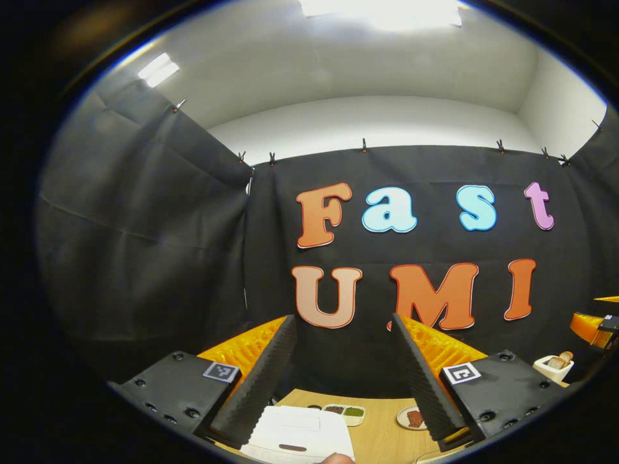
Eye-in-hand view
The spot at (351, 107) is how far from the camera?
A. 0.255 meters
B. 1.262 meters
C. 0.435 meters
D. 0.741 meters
B.
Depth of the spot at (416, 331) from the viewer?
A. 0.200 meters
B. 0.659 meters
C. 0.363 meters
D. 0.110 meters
D.
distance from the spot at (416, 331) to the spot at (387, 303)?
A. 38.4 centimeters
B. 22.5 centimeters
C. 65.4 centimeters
C.
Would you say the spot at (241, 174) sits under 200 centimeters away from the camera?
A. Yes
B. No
A.
